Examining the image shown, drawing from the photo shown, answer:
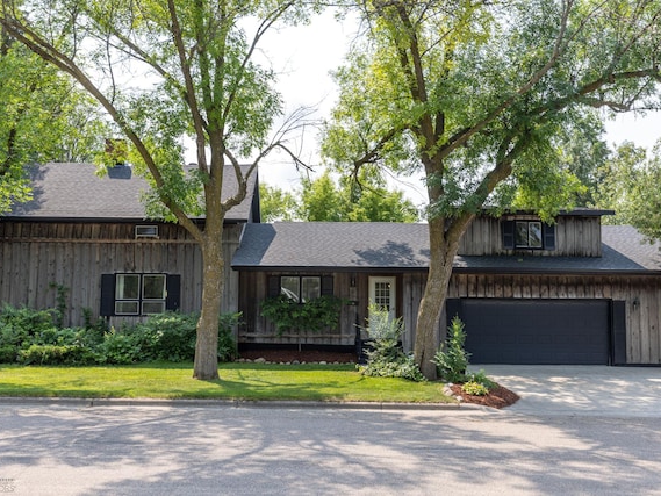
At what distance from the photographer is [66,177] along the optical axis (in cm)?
1982

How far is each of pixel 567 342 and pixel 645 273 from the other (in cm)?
288

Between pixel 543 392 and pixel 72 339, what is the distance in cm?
1183

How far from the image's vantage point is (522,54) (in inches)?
486

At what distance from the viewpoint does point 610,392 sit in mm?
12454

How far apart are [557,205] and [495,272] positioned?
117 inches

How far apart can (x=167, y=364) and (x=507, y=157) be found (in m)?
9.84

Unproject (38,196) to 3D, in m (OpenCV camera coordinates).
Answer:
(-9.45, -1.66, 18.27)

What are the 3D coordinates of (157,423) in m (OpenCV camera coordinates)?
(-2.66, 2.69, 8.69)

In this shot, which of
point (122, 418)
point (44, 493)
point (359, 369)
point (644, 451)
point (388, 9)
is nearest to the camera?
point (44, 493)

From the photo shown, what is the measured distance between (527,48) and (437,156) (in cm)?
293

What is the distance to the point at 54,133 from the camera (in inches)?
534

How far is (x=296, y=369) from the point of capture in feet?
47.7

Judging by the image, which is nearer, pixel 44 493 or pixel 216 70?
pixel 44 493

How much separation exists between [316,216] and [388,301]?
16916mm

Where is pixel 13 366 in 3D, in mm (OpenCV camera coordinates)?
(-7903, 2953, 14028)

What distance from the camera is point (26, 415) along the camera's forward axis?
9.13 meters

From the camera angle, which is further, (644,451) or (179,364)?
(179,364)

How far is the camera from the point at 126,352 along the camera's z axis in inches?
598

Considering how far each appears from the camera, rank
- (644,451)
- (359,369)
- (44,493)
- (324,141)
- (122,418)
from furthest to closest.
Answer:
(324,141)
(359,369)
(122,418)
(644,451)
(44,493)

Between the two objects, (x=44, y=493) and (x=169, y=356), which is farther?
(x=169, y=356)

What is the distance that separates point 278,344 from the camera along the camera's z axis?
17.4 meters

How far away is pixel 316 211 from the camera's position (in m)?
34.0
